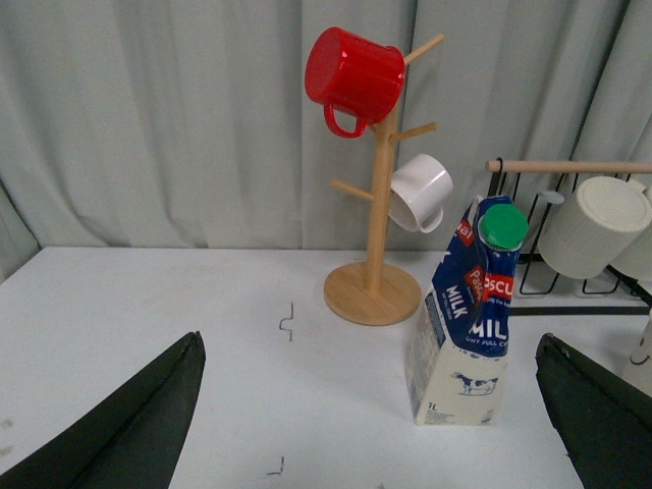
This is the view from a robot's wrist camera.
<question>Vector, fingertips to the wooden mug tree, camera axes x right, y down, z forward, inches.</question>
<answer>(2.0, 1.3, 16.4)</answer>
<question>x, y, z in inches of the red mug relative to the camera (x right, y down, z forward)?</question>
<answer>(0.9, -5.9, 13.5)</answer>
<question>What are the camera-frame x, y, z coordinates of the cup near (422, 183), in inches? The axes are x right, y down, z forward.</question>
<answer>(4.3, -3.0, 18.1)</answer>
